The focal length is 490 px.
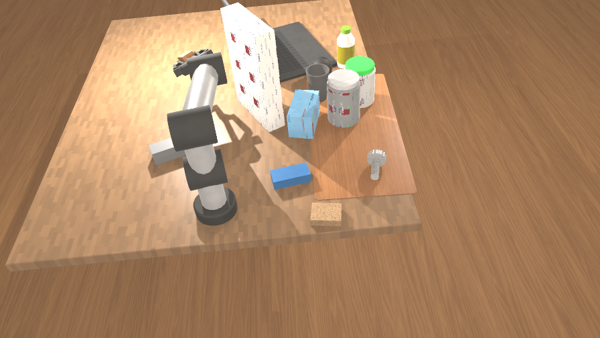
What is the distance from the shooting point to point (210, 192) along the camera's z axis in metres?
1.088

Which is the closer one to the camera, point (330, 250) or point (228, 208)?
point (228, 208)

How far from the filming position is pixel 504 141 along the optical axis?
2194 mm

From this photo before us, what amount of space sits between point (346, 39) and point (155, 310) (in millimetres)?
1111

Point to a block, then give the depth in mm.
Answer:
(290, 176), 1204 mm

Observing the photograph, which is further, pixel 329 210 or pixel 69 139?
pixel 69 139

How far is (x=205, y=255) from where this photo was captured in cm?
185.3

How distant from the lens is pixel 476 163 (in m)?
2.103

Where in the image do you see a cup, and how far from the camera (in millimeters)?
(319, 80), 1392 millimeters

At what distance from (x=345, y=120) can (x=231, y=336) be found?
2.661ft

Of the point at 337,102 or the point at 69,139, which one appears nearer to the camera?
the point at 337,102

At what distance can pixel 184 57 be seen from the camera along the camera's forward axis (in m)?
1.407

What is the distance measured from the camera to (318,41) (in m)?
1.709

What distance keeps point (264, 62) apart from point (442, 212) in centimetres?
105.0

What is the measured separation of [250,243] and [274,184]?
165 millimetres

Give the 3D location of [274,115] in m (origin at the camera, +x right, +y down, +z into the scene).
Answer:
(-0.071, -0.146, 1.344)

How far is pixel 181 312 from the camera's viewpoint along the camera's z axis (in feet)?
5.524

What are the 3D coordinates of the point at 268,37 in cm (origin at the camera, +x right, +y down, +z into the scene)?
(-7.7, -31.7, 118.7)

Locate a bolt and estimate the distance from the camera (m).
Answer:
(376, 161), 1.207 m

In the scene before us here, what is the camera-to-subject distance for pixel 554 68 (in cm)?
256.8

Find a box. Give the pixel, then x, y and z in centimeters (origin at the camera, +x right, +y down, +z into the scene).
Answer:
(303,114), at (1.0, -14.4, 129.7)
